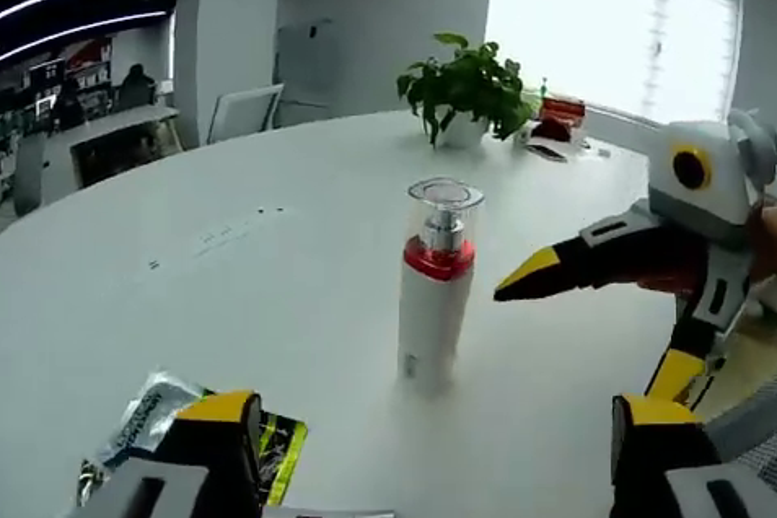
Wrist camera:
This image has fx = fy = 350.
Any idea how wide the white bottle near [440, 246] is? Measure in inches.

1.7 in

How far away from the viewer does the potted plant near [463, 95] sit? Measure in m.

0.827 m

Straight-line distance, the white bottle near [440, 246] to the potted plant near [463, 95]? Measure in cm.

73.5 cm

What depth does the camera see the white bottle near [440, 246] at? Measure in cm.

20.5 cm

